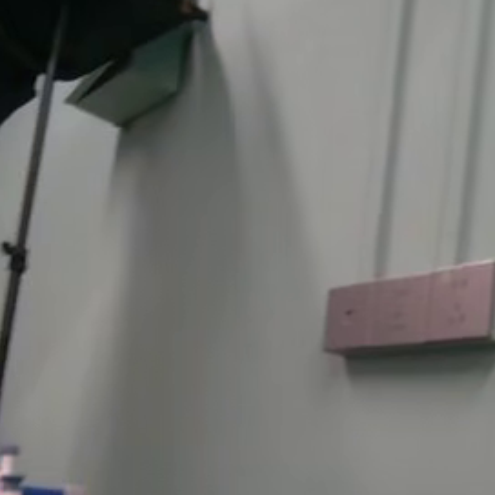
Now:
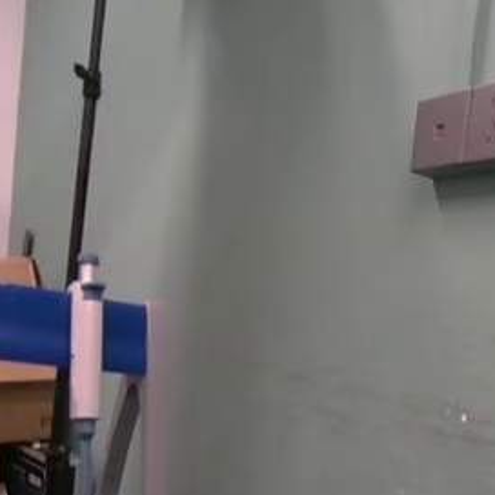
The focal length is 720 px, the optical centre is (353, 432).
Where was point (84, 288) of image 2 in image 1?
[2, 480]
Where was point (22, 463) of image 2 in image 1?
out of view
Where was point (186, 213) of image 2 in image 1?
[106, 372]
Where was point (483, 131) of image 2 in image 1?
[388, 320]
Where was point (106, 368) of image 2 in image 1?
out of view
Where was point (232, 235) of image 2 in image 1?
[151, 396]
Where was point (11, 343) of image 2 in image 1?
out of view
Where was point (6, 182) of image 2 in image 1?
out of view
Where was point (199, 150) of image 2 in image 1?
[121, 313]
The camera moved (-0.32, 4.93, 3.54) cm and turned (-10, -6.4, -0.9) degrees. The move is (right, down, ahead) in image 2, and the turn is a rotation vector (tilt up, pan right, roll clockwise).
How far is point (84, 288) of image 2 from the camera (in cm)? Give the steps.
Same point in image 1: (2, 480)
Lens distortion: small
Without the rotation = (2, 480) rotated by (10, 6.4, 0.9) degrees = (96, 350)
Shift in y = 350 - 288 = 62 px
Pixels from centre = 350 - 432 = -82 px
Depth = (focal length * move down - pixels from centre * move ahead) / shift = (720 * 4.93 - (-82) * 3.54) / 62 = (3549.6 - (-290.28)) / 62 = 3839.88 / 62 = 61.9 cm
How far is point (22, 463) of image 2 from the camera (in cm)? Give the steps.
Same point in image 1: out of view, so can't triangulate
Depth by eye: about 169.1 cm
